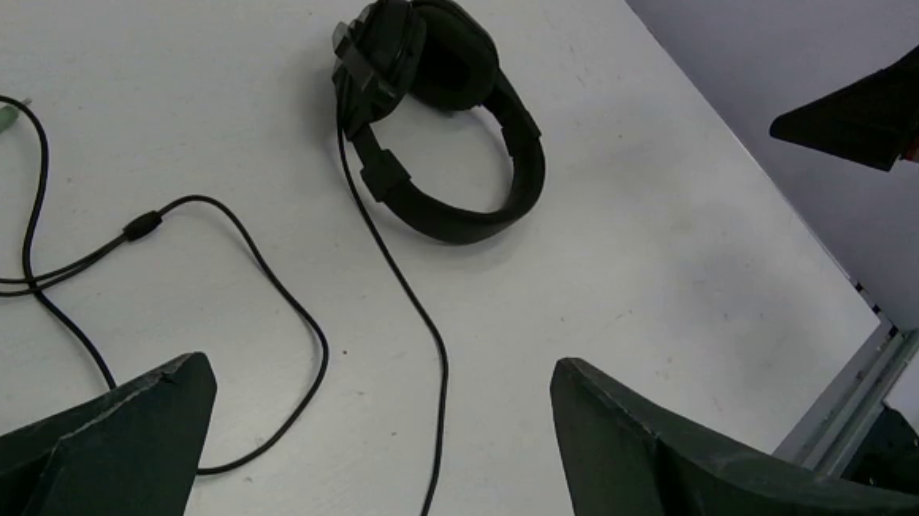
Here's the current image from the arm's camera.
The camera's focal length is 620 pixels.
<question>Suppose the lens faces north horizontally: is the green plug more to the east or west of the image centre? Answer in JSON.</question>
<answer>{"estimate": "west"}</answer>
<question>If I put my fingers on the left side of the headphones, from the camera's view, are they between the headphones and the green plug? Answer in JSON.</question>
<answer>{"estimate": "yes"}</answer>
